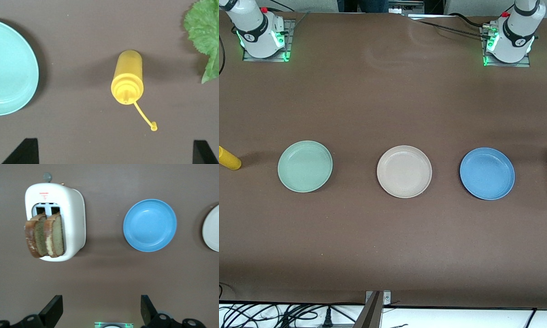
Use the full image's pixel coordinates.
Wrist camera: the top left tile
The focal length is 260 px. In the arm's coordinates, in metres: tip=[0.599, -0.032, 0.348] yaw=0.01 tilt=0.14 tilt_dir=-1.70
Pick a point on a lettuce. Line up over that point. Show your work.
Lettuce: at (218, 30)
Spot straight below the gripper: (131, 35)
Error right in the picture: about 0.160 m
Error up in the picture: about 0.011 m
Picture right, in the arm's axes = (cos(yaw), sin(yaw)) = (cos(0.01), sin(0.01)) = (1.000, 0.010)
Picture up, in the arm's axes = (-sin(yaw), cos(yaw)) = (-0.010, 1.000)
Move = error right * picture right + error up * picture up = 0.160 * (1.000, 0.010) + 0.011 * (-0.010, 1.000) = (0.160, 0.013) m
Target = tip + move = (0.599, -0.032) + (0.160, 0.013) = (0.759, -0.019) m
Distance to move = sqrt(0.160^2 + 0.013^2) = 0.161 m
Lined up already (within 0.02 m)? 0.161 >= 0.02, so no
